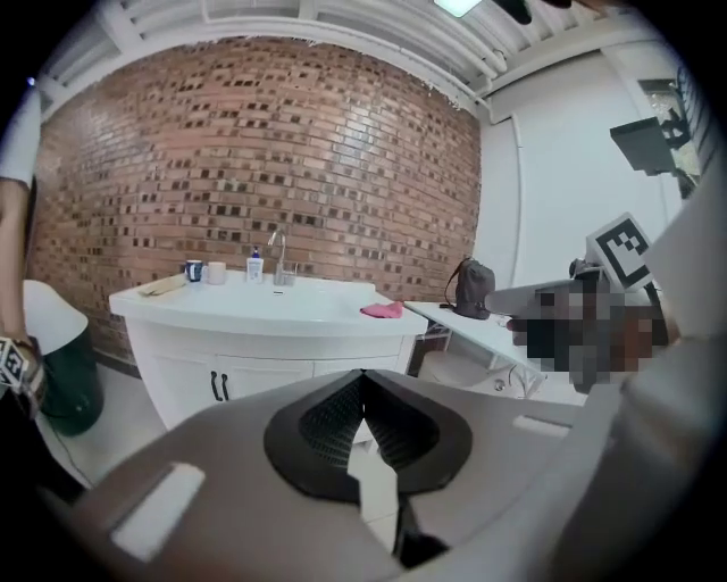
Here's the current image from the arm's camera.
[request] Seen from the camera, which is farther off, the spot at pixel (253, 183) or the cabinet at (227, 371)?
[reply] The spot at pixel (253, 183)
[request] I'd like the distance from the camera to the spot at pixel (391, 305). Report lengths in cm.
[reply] About 68.1 cm
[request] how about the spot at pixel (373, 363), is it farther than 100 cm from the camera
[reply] Nope
